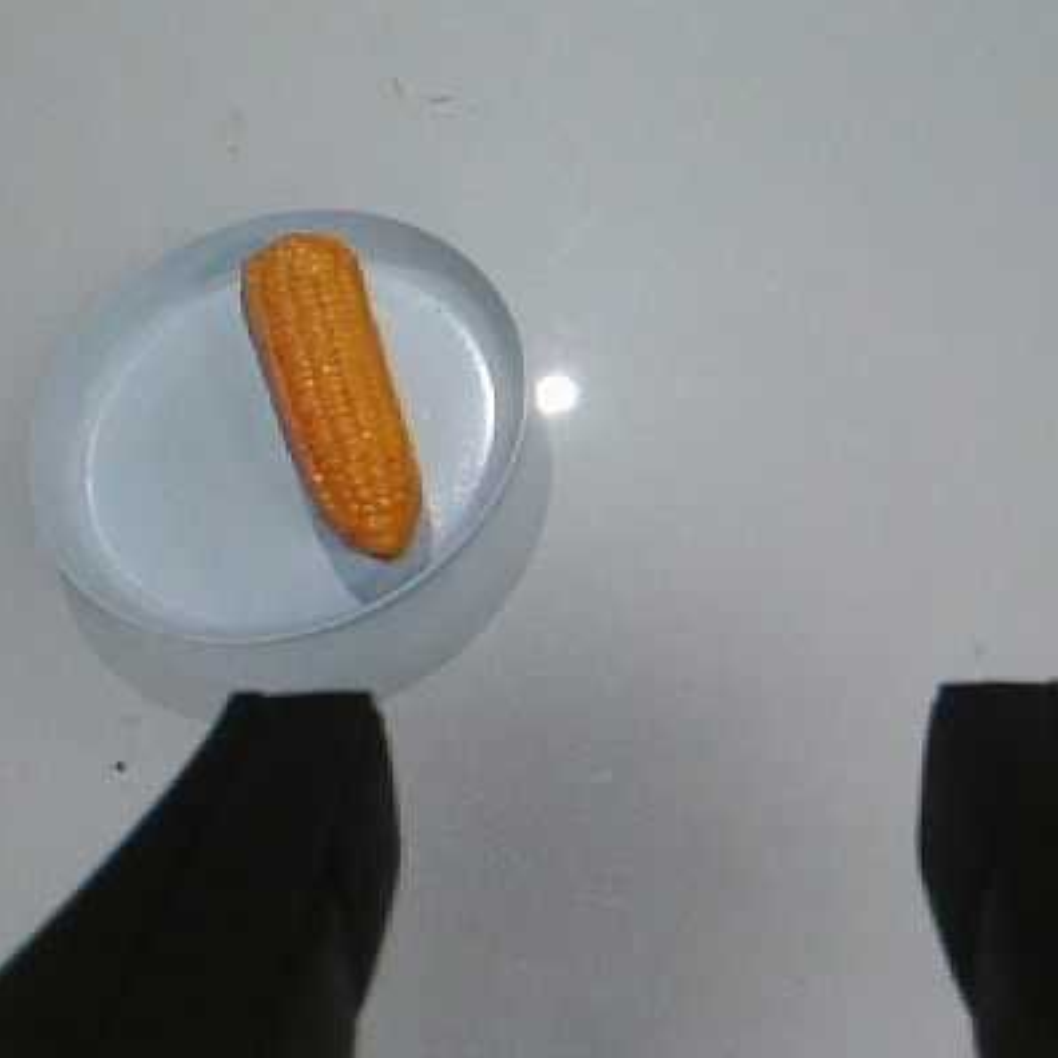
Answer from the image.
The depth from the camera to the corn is 477 mm.
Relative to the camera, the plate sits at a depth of 486 mm.
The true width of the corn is 40 mm.
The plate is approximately 183 mm in width.
